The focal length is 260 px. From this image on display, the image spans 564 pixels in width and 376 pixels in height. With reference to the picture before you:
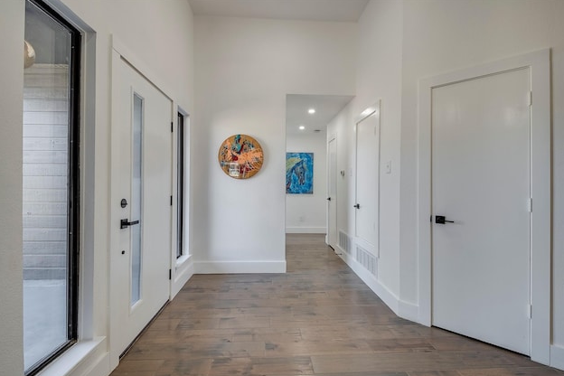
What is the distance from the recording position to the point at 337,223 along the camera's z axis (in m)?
4.79

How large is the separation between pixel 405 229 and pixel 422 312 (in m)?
0.74

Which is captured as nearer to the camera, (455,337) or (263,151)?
(455,337)

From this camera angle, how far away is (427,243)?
2320 mm

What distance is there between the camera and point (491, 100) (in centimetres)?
207

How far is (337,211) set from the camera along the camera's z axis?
15.7ft

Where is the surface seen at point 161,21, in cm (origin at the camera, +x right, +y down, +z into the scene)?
(-111, -153, 242)

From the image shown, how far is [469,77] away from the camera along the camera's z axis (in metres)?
2.14

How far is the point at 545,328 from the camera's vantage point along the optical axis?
1851mm

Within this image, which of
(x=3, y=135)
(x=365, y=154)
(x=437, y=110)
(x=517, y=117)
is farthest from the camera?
(x=365, y=154)

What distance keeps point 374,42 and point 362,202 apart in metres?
1.93

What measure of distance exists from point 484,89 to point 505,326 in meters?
1.84

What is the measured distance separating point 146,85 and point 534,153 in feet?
9.84

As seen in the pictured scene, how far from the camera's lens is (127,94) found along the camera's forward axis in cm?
189

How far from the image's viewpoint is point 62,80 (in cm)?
144

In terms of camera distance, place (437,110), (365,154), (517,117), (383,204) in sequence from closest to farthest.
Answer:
1. (517,117)
2. (437,110)
3. (383,204)
4. (365,154)

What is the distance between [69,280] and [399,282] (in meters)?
2.54

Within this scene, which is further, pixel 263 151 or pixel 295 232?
pixel 295 232

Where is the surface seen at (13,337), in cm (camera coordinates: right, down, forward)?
(-109, 60, 106)

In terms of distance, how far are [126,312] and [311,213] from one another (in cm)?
545

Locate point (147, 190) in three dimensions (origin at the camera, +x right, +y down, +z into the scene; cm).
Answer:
(-113, 2, 222)

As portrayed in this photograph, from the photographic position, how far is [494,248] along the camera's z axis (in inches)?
80.7

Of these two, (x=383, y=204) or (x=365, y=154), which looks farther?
(x=365, y=154)
